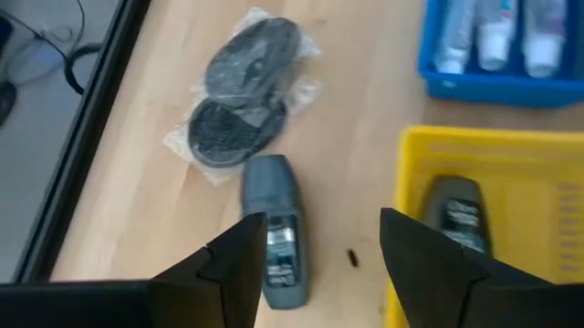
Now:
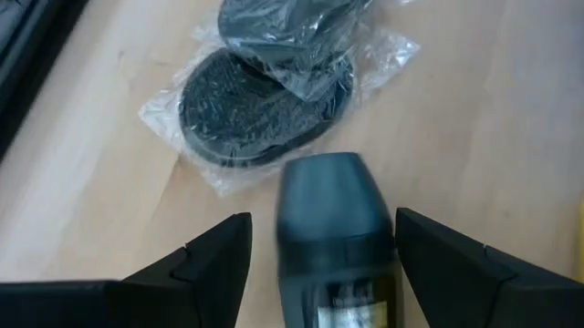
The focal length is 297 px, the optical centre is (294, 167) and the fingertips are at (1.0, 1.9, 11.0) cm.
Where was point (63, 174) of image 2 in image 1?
[123, 183]
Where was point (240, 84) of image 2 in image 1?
[220, 118]
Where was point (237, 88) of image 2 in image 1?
[219, 121]
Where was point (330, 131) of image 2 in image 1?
[274, 142]
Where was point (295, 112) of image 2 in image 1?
[252, 133]
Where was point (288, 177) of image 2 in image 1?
[246, 170]
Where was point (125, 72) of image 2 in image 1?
[153, 115]
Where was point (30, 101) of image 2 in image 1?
[99, 137]
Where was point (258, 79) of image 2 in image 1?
[230, 115]
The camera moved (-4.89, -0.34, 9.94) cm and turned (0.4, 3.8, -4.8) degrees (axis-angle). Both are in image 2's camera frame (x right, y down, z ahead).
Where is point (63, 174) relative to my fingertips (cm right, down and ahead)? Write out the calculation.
Match in image 1: (123, 183)
Lens distortion: small
Without the rotation = (123, 183) rotated by (-0.4, -3.8, 4.8) degrees = (95, 170)
Parallax in x = 95 - 63 = 32 px
Pixels from centre = 95 - 294 = -199 px
Depth = (focal length * move right - pixels from centre * move ahead) / parallax = (297 * (-4.89) - (-199) * 9.94) / 32 = (-1452.33 - (-1978.06)) / 32 = 525.73 / 32 = 16.4 cm
Right of the camera: about -12.9 cm
Down from the camera: about 0.4 cm
Offset = (right, down, depth) - fingertips = (-12.9, 0.4, 16.4) - (1.0, 1.9, 11.0) = (-13.9, -1.5, 5.4) cm
Between the fingers? no
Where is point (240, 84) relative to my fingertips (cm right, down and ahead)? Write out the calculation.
Match in image 1: (220, 118)
Lens distortion: small
Without the rotation = (220, 118) rotated by (-0.4, -3.8, 4.8) degrees = (203, 112)
Parallax in x = 203 - 240 = -37 px
Pixels from centre = 203 - 294 = -91 px
Depth = (focal length * move right - pixels from centre * move ahead) / parallax = (297 * (-4.89) - (-91) * 9.94) / (-37) = (-1452.33 - (-904.54)) / (-37) = -547.79 / (-37) = 14.8 cm
Right of the camera = (x - centre x) * depth / focal length = (240 - 294) * 14.8 / 297 = -2.7 cm
Down from the camera = (y - centre y) * depth / focal length = (84 - 167) * 14.8 / 297 = -4.1 cm
Offset = (right, down, depth) - fingertips = (-2.7, -4.1, 14.8) - (1.0, 1.9, 11.0) = (-3.7, -6.0, 3.8) cm
Between the fingers? no
